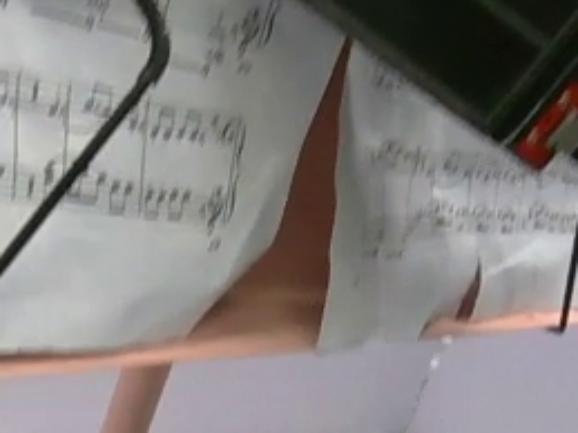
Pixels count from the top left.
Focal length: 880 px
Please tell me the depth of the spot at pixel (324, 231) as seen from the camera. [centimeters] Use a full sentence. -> The camera sees the spot at pixel (324, 231) at a depth of 26.6 centimeters.
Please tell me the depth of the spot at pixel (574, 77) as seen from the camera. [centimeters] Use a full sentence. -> The camera sees the spot at pixel (574, 77) at a depth of 21.1 centimeters.
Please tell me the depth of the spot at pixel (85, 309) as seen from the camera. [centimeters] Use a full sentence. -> The camera sees the spot at pixel (85, 309) at a depth of 20.8 centimeters.
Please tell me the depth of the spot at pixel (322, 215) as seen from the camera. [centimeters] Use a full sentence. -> The camera sees the spot at pixel (322, 215) at a depth of 26.4 centimeters.
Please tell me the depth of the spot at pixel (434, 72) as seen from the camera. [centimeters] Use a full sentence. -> The camera sees the spot at pixel (434, 72) at a depth of 21.9 centimeters.
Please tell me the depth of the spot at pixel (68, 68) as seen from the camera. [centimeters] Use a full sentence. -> The camera sees the spot at pixel (68, 68) at a depth of 20.1 centimeters.
